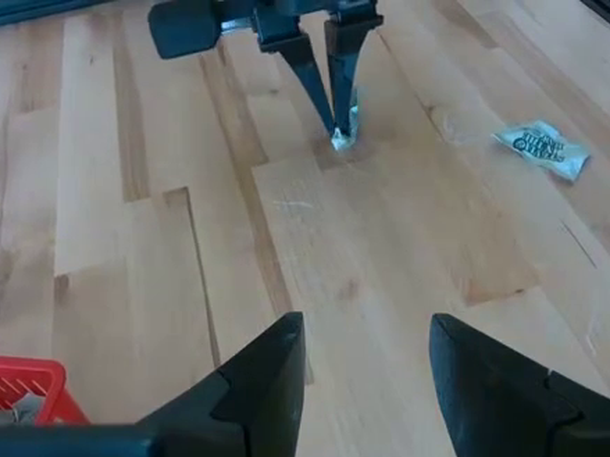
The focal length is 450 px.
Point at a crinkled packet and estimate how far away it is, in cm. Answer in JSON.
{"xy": [535, 139], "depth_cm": 29.2}
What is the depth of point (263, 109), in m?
0.34
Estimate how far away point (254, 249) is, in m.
0.27
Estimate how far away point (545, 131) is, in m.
0.29
